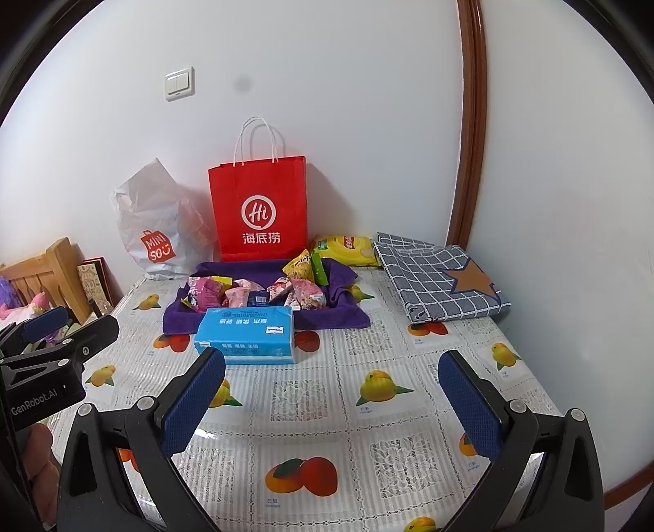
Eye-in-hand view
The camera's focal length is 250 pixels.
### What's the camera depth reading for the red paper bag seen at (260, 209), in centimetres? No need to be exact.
55 centimetres

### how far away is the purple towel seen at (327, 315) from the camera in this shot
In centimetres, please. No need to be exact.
44 centimetres

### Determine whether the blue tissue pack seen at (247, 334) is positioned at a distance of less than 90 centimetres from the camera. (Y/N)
Y

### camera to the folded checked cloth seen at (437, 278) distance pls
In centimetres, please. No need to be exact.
57 centimetres

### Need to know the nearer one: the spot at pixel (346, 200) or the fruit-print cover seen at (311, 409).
The fruit-print cover seen at (311, 409)

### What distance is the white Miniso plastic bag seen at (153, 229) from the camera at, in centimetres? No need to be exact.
49 centimetres

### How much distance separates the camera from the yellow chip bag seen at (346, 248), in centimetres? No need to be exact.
65 centimetres

